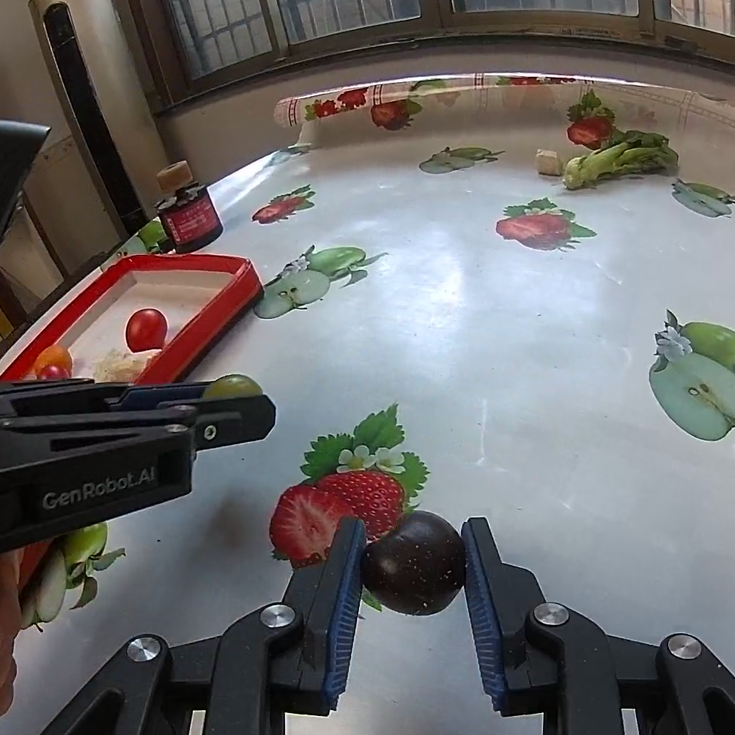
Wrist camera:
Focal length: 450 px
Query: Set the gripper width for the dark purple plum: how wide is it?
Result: about 0.027 m
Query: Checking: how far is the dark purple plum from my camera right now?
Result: about 0.109 m
